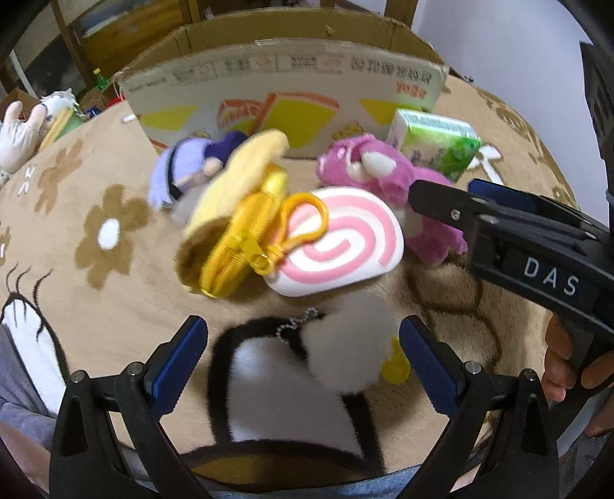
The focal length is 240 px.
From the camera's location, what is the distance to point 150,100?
0.402 feet

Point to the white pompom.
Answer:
(347,345)

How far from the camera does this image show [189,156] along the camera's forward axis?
141 mm

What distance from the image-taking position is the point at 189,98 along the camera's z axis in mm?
130

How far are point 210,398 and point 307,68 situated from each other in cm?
23.0

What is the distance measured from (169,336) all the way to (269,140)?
0.15m

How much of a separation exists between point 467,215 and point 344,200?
63 millimetres

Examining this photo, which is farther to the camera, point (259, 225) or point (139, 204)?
point (139, 204)

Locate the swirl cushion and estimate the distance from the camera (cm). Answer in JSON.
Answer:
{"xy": [341, 242], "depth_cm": 12.1}

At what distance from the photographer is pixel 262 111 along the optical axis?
0.493 feet

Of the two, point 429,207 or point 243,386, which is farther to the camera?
point 243,386

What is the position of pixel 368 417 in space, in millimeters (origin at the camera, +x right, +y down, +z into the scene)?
(46, 118, 133)

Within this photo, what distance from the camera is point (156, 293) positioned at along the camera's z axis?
15.9cm

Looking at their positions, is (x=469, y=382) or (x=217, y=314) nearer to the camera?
(x=469, y=382)

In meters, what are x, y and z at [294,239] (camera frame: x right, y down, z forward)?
(-0.005, -0.005, 0.115)

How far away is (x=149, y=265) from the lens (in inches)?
6.58

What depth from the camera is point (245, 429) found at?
130 millimetres

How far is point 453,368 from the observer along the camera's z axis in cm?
6.3

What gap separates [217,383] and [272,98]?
20.3 centimetres
